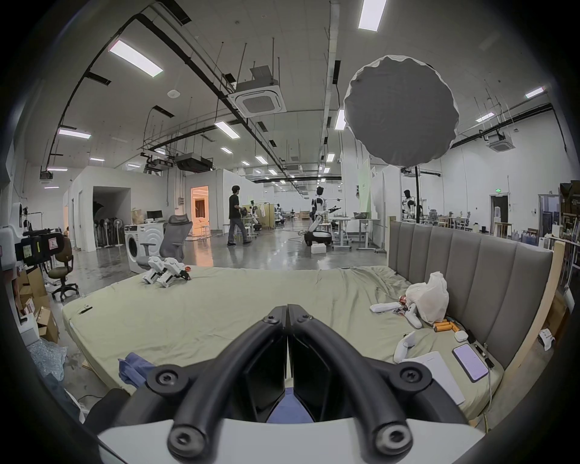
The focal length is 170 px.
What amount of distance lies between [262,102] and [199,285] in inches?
141.93

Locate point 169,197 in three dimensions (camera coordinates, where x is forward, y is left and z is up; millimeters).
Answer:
(6542, 5588, 1624)

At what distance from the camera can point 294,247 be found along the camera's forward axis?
14.482 feet

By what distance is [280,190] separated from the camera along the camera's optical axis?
7.651 meters

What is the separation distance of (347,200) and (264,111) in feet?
12.835

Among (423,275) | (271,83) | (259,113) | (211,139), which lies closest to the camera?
(423,275)

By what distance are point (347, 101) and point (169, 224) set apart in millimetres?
2644

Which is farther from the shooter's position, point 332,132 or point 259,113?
point 332,132

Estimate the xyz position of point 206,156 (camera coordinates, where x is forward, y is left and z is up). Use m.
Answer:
(6.852, 3.879, 3.518)

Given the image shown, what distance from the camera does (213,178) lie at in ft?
22.846

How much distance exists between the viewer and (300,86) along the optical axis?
171.23 inches

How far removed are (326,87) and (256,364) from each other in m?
5.216

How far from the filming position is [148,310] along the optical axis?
583 millimetres

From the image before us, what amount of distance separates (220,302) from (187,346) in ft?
1.122

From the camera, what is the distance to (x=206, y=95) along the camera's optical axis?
418.0cm

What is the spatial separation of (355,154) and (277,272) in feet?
19.690

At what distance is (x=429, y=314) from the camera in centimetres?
44.9

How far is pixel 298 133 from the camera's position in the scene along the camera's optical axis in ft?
23.140

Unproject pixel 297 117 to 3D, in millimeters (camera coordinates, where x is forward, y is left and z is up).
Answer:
(6163, -310, 4799)

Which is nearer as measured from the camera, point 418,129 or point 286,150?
point 418,129

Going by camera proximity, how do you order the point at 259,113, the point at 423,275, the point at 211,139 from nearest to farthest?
the point at 423,275, the point at 259,113, the point at 211,139

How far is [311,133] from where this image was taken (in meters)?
6.941

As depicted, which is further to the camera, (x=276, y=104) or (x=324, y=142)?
(x=324, y=142)
